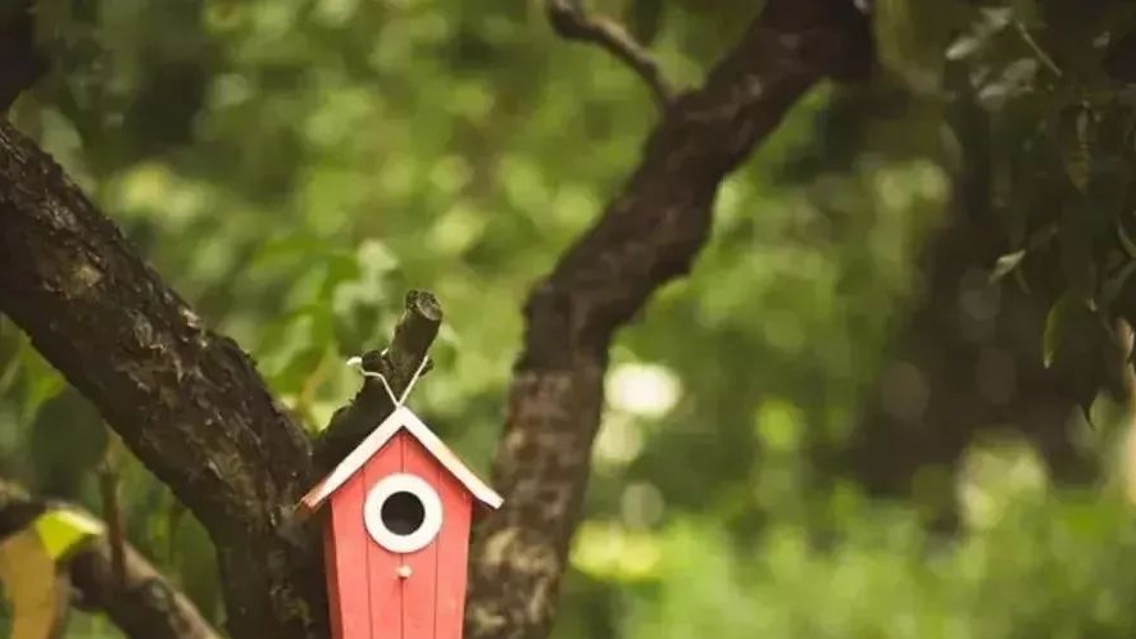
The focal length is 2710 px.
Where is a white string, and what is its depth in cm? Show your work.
Position in the image: (385, 381)
Opposite edges: (346, 363), (414, 385)
Span in the image = √((414 − 346)² + (385 − 363)²) = 71 px
True span ≈ 4.9 cm
Depth = focal length × true span / span in the image = 2710 × 4.9 / 71 = 187.0 cm
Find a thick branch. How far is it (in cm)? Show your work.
Position in the image: (391, 371)
Opposite edges: (318, 474), (436, 299)
Span in the image = √((436 − 318)² + (474 − 299)²) = 211 px
True span ≈ 14.4 cm
Depth = focal length × true span / span in the image = 2710 × 14.4 / 211 = 184.9 cm
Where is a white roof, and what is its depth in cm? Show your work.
Position in the image: (377, 443)
Opposite edges: (301, 497), (495, 493)
Span in the image = √((495 − 301)² + (497 − 493)²) = 194 px
True span ≈ 13.3 cm
Depth = focal length × true span / span in the image = 2710 × 13.3 / 194 = 185.8 cm
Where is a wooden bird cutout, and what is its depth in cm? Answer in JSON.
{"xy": [22, 596], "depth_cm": 231.9}
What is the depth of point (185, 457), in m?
1.934
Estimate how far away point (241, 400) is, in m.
1.954
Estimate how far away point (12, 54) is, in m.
1.729
